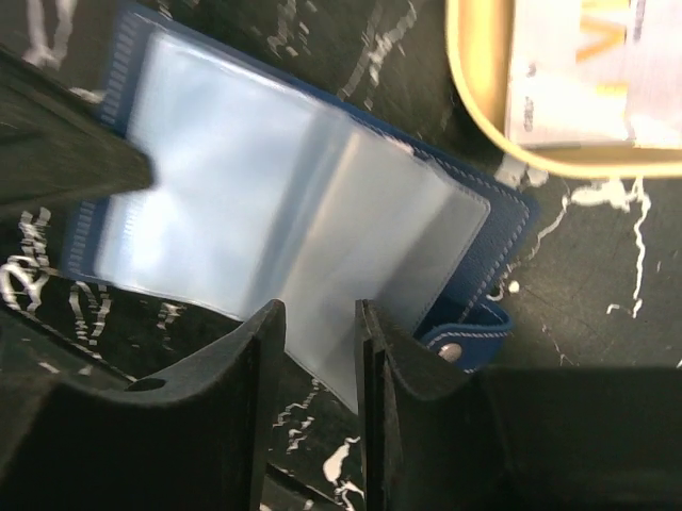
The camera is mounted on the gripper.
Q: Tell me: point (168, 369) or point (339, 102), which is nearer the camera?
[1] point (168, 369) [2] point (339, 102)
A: [1] point (168, 369)
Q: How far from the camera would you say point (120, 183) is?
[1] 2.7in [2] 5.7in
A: [2] 5.7in
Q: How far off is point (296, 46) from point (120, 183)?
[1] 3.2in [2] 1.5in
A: [1] 3.2in
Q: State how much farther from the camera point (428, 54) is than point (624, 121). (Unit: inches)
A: 0.9in
